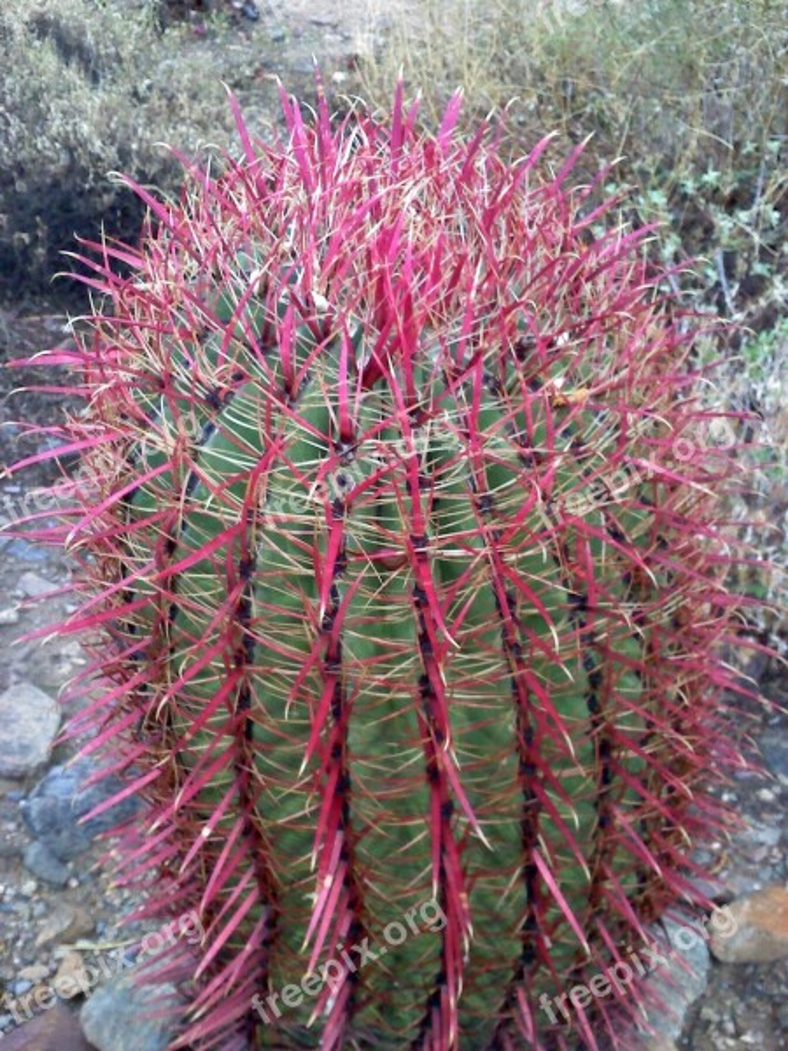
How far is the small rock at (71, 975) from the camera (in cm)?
224.0
